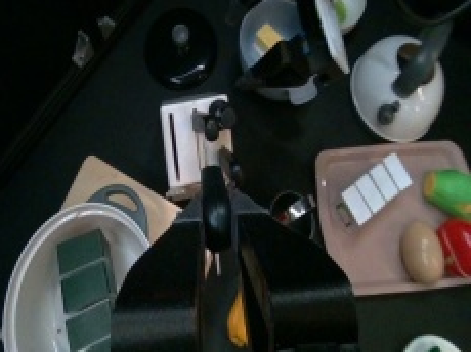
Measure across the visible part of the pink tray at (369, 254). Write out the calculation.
Physical size ≈ 15.7 cm
Edges: (321, 222), (445, 215)
Apparent size = √((445 − 321)² + (222 − 215)²) = 124 px
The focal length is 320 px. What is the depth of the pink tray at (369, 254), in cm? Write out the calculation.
Depth = focal length × physical size / apparent size = 320 × 15.7 / 124 = 40.5 cm
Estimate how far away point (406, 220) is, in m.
0.40
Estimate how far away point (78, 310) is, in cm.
23.9
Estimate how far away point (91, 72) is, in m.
0.46
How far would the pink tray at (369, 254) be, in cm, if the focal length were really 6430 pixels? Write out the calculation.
Depth = focal length × physical size / apparent size = 6430 × 15.7 / 124 = 814.1 cm
